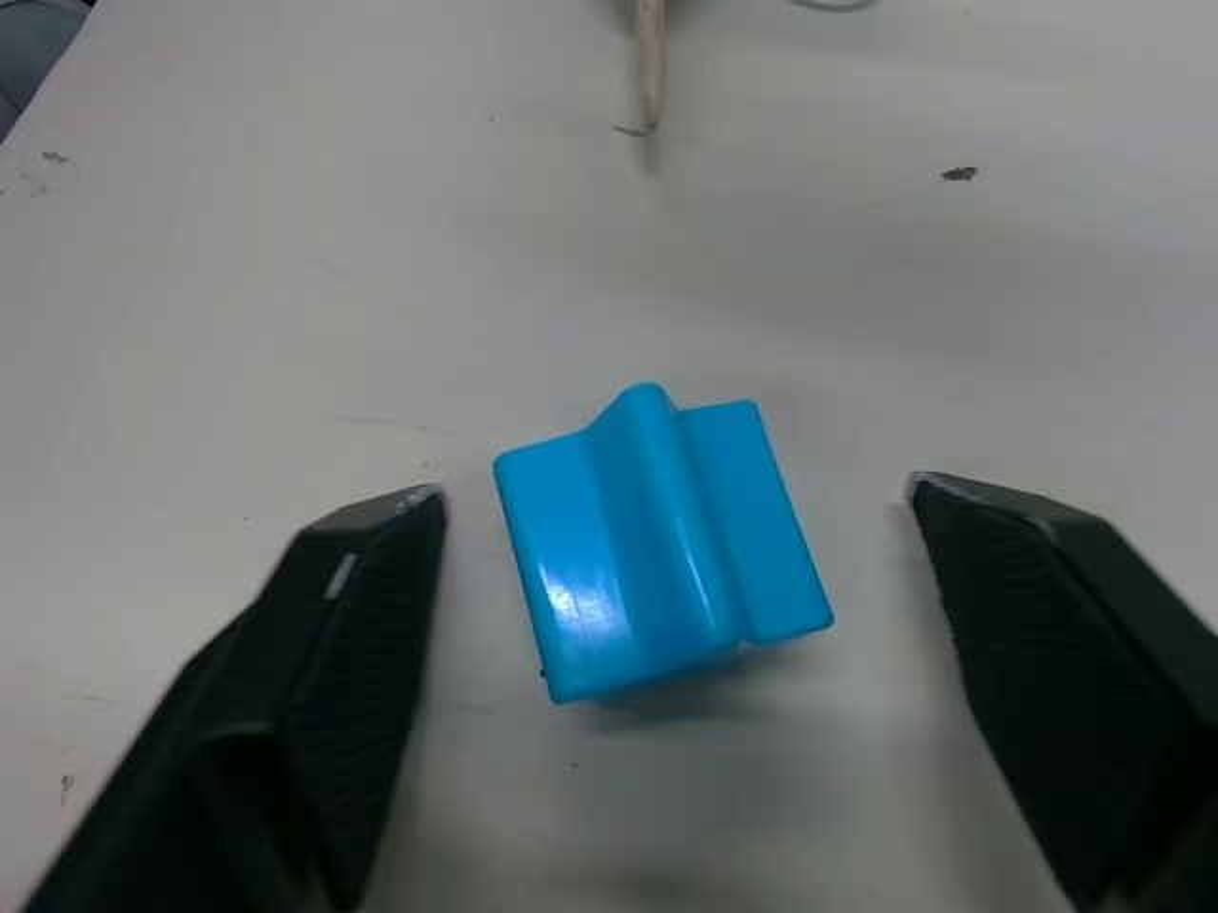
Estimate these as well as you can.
Operator: how wide the blue block at <657, 541> is, in centimeters? Leave out the unit.
Robot: 3.3
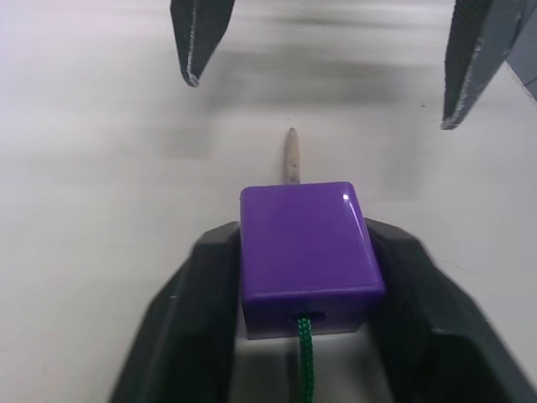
Operator: how wide the purple block at <310, 262> is, in centimeters? Leave out the unit.
Robot: 3.0
